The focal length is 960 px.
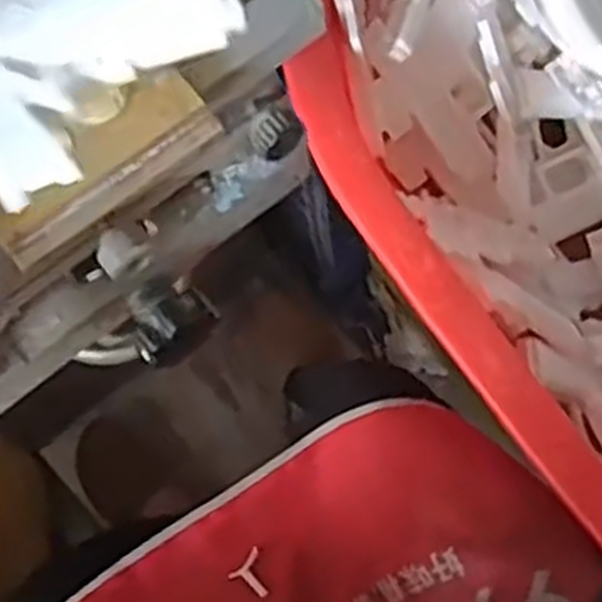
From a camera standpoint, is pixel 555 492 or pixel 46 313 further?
pixel 555 492

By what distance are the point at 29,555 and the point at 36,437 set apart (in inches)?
5.35

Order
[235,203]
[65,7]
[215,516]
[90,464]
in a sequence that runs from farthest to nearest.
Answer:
[90,464] → [215,516] → [235,203] → [65,7]

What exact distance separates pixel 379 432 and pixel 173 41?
347 mm

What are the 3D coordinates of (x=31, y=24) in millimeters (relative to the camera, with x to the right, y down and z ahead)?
(-88, -90, 321)

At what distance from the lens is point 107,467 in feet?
3.602

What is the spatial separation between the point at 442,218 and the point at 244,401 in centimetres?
48.9

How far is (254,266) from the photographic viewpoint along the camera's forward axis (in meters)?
1.172

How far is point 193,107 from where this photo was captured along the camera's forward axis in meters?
0.358

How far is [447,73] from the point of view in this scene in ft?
2.472

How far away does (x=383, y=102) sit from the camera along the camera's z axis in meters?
0.736

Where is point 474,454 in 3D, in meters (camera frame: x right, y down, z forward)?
(0.112, 0.099, 0.611)

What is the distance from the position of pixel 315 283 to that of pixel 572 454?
0.642 m

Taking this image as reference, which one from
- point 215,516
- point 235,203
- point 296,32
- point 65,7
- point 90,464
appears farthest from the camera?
point 90,464

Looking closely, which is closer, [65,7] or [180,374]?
[65,7]

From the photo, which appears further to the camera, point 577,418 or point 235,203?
point 577,418

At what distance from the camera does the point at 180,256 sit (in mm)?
431

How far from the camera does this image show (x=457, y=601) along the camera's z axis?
57.5 centimetres

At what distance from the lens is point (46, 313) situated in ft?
1.349

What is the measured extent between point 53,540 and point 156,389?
0.670 feet

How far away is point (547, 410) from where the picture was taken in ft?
1.920

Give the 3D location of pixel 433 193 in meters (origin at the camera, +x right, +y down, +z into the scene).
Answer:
(0.108, -0.086, 0.776)

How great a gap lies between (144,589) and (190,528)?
5.1 centimetres
